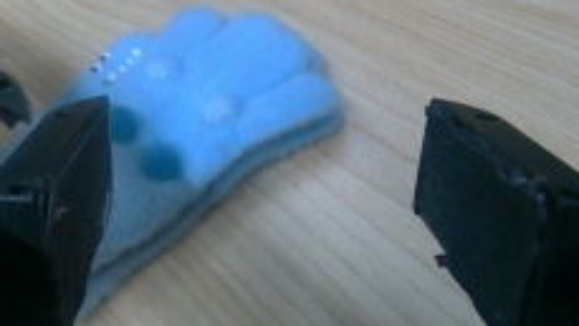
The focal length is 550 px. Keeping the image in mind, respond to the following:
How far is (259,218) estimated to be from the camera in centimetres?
18.4

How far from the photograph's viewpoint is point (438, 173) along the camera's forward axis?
0.09 metres

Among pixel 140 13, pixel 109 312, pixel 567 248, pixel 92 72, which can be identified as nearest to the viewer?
pixel 567 248

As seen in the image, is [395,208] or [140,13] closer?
[395,208]

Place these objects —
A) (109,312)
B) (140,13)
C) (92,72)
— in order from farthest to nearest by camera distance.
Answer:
(140,13)
(92,72)
(109,312)

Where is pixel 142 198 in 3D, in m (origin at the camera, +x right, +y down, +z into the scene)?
(-0.044, 0.011, 0.161)

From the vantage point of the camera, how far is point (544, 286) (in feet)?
0.23

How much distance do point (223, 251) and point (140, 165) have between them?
0.129 ft

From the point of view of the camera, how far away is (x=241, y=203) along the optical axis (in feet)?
0.61

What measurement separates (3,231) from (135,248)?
0.10m

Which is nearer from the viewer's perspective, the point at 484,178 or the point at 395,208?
the point at 484,178

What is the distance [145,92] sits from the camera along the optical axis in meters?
0.18

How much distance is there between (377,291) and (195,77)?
0.09 m

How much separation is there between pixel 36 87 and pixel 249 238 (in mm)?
115

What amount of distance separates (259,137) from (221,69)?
31mm

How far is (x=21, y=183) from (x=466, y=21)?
0.617 ft

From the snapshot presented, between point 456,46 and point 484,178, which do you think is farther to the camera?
point 456,46

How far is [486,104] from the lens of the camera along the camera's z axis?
19.8cm

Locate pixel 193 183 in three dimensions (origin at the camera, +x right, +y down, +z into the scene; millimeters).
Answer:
(-30, 6, 168)

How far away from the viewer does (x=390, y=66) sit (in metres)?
0.21

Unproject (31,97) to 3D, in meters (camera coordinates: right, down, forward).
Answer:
(-0.108, -0.027, 0.216)

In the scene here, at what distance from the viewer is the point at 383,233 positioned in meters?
0.18

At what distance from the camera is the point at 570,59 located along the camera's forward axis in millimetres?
205
